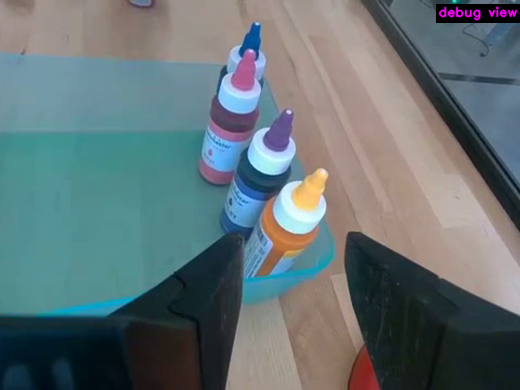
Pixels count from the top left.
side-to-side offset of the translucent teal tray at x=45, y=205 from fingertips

Left 16.6 centimeters.

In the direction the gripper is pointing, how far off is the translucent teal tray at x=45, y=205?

13.8 centimeters.

